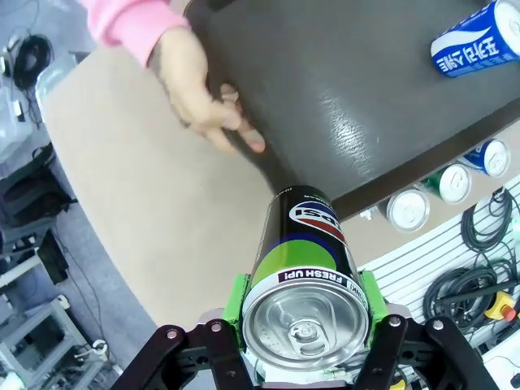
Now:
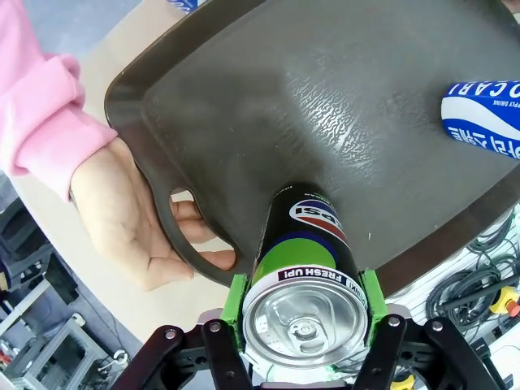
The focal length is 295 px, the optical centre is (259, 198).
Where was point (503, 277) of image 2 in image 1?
[499, 281]
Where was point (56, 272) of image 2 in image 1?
[49, 249]
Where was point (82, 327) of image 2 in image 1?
[66, 310]
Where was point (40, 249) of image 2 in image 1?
[38, 221]
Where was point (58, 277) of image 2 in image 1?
[51, 255]
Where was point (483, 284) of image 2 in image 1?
[480, 285]
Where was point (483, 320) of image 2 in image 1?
[478, 326]
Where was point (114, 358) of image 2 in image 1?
[93, 347]
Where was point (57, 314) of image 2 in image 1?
[41, 294]
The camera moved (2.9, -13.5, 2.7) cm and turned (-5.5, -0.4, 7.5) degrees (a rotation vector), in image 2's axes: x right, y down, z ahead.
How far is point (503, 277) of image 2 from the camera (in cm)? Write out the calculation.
Match in image 1: (499, 281)
Lens distortion: too large to triangulate
Depth by eye ≈ 61.2 cm
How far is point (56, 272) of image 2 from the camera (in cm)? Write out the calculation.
Match in image 1: (49, 249)
Lens distortion: too large to triangulate
Depth by eye ≈ 160.1 cm
